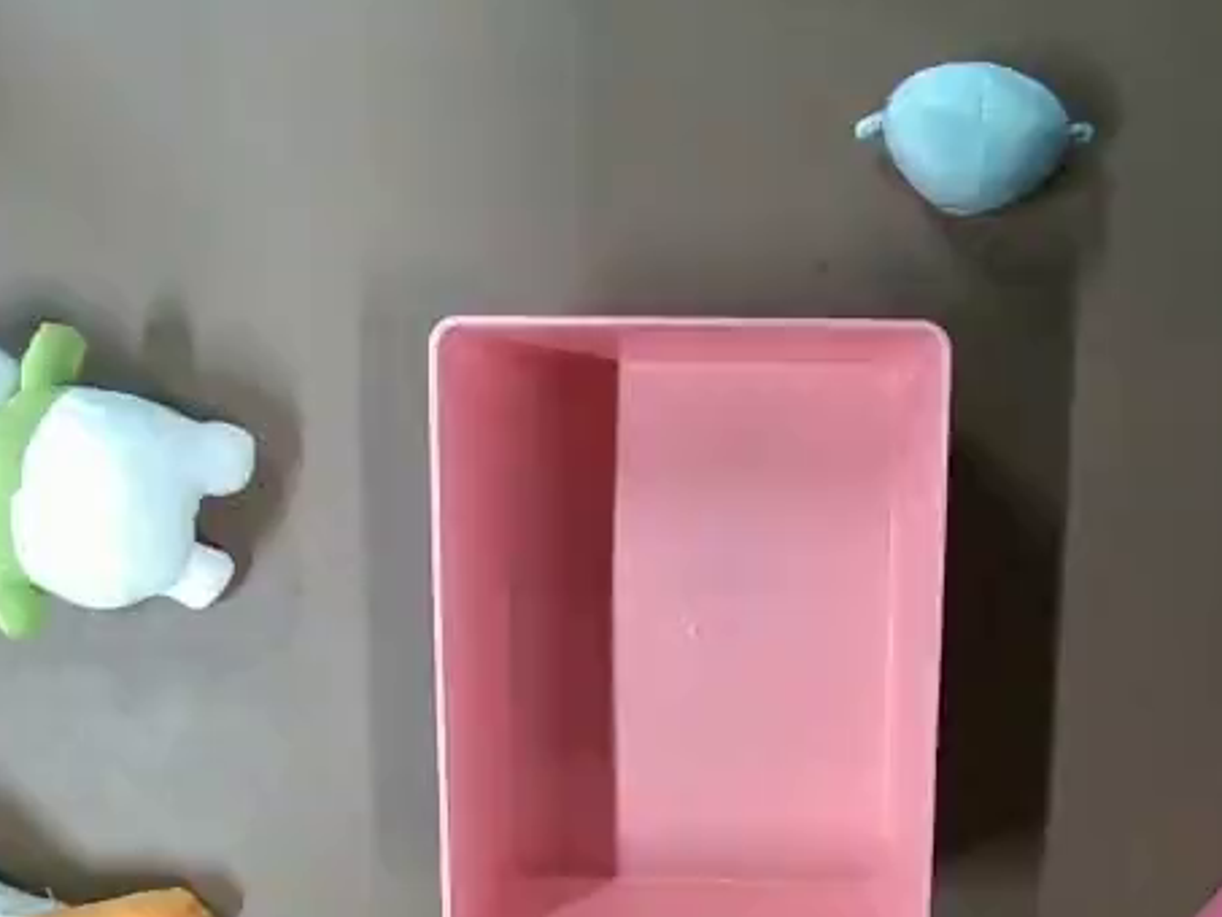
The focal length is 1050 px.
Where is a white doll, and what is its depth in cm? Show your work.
Location: (31, 476)
Opposite edges: (67, 327), (67, 600)
Apparent span = 600 - 327 = 273 px
Real span ~ 14.0 cm
Distance = focal length * real span / apparent span = 1050 * 14.0 / 273 = 53.8 cm
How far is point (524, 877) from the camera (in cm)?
59.2
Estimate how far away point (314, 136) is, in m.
0.567
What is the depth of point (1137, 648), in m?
0.593
